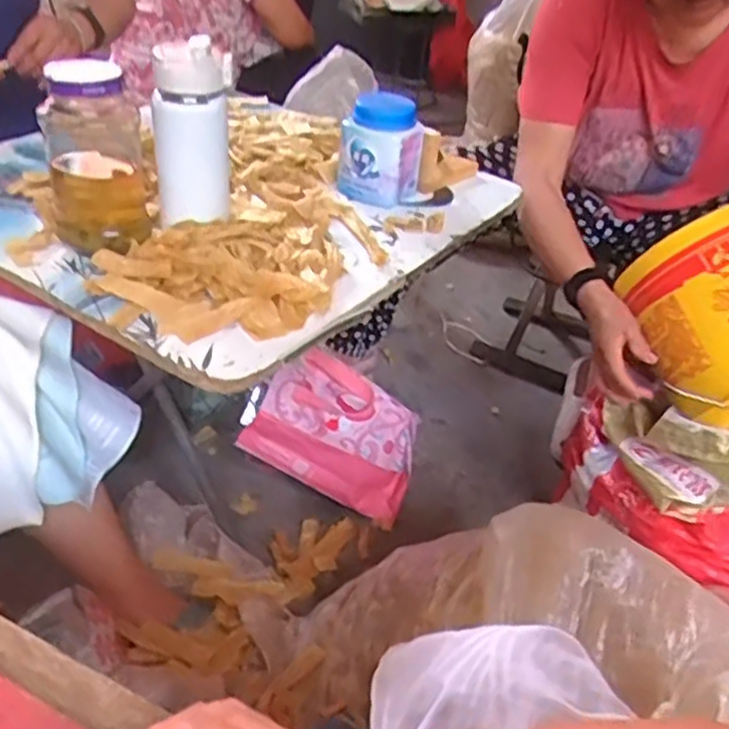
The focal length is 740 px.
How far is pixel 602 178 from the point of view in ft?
3.62

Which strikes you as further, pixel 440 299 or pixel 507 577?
pixel 440 299

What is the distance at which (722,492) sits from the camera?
31.67 inches

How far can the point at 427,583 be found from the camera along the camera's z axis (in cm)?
82.6

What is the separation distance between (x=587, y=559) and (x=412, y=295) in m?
0.96

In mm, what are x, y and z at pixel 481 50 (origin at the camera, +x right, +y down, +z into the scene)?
(304, -815, 1913)

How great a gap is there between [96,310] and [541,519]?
47.6 centimetres

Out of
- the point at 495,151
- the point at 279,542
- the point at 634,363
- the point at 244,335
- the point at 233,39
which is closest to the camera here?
the point at 244,335

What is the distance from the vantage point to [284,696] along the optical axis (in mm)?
849

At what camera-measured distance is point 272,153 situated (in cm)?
92.8

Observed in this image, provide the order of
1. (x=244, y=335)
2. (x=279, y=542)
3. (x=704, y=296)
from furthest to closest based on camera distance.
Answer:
(x=279, y=542) > (x=704, y=296) > (x=244, y=335)

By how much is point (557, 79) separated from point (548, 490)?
65.5 cm

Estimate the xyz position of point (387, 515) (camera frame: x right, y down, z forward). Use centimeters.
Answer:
(3.6, 23.8, 115.8)

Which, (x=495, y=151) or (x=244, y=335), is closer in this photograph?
(x=244, y=335)

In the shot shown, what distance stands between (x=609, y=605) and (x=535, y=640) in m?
0.25

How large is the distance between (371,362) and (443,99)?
4.695 ft

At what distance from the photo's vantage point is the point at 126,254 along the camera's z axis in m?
0.73

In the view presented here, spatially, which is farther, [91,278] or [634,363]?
[634,363]

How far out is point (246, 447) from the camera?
3.606 ft

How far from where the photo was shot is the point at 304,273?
0.74 metres

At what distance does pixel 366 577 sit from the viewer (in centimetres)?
93.7

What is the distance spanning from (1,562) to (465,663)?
2.522 ft

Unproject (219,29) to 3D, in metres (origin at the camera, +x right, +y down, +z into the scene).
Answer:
(-0.323, -0.745, 1.639)
